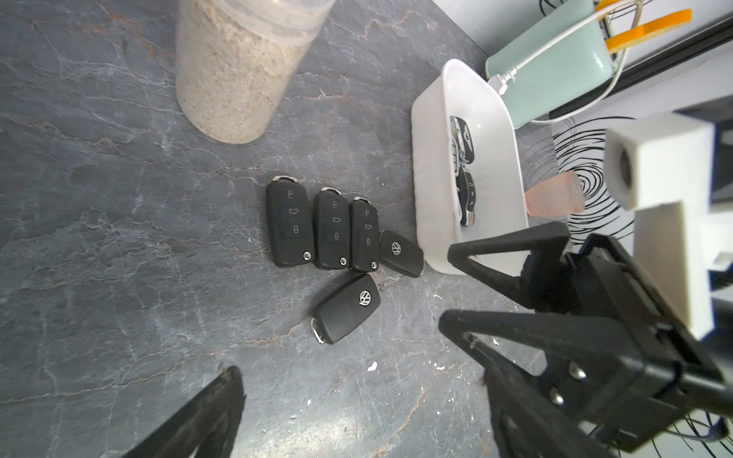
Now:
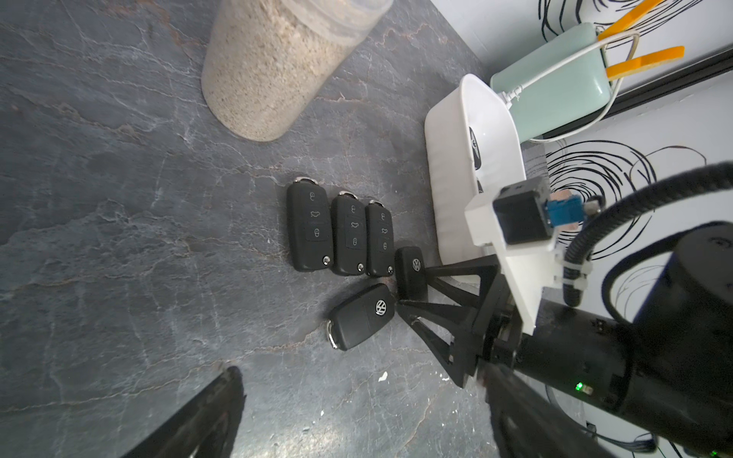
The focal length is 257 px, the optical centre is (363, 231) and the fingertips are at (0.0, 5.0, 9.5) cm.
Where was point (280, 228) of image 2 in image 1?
[261, 227]
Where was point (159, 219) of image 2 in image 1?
[140, 224]
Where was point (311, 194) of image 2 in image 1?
[289, 192]
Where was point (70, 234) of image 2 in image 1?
[57, 242]
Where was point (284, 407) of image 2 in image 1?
[270, 396]
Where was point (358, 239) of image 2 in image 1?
[340, 234]
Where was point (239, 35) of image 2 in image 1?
[193, 44]
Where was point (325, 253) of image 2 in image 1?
[305, 248]
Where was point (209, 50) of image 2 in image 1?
[176, 60]
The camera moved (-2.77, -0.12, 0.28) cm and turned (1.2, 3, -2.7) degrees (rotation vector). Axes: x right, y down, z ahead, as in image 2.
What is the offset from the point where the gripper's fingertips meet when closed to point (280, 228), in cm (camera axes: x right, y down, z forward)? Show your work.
In image 1: (261, 227)
Lens distortion: small
Without the rotation = (261, 227) rotated by (-1.2, -3, 2.7) degrees = (245, 227)
Disparity in x = 245 − 280 = -35 px
Pixels from centre = 245 − 363 = -118 px
Depth = (focal length × move right − pixels from centre × move ahead) / disparity = (257 × (-2.77) − (-118) × 0.28) / (-35) = (-711.89 − (-33.04)) / (-35) = -678.85 / (-35) = 19.4 cm
Right of the camera = (x − centre x) × depth / focal length = (280 − 363) × 19.4 / 257 = -6.3 cm
Down from the camera = (y − centre y) × depth / focal length = (228 − 231) × 19.4 / 257 = -0.2 cm
From the fingertips = (right, down, depth) − fingertips = (-6.3, -0.2, 19.4) − (0.0, 5.0, 9.5) = (-6.3, -5.2, 9.9) cm
Between the fingers? no
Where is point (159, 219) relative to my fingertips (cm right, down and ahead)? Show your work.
In image 1: (140, 224)
Lens distortion: small
Without the rotation = (140, 224) rotated by (-1.2, -3, 2.7) degrees = (116, 218)
Disparity in x = 116 − 159 = -43 px
Pixels from centre = 116 − 363 = -247 px
Depth = (focal length × move right − pixels from centre × move ahead) / disparity = (257 × (-2.77) − (-247) × 0.28) / (-43) = (-711.89 − (-69.16)) / (-43) = -642.73 / (-43) = 14.9 cm
Right of the camera = (x − centre x) × depth / focal length = (159 − 363) × 14.9 / 257 = -11.8 cm
Down from the camera = (y − centre y) × depth / focal length = (219 − 231) × 14.9 / 257 = -0.7 cm
From the fingertips = (right, down, depth) − fingertips = (-11.8, -0.7, 14.9) − (0.0, 5.0, 9.5) = (-11.8, -5.7, 5.4) cm
Between the fingers? no
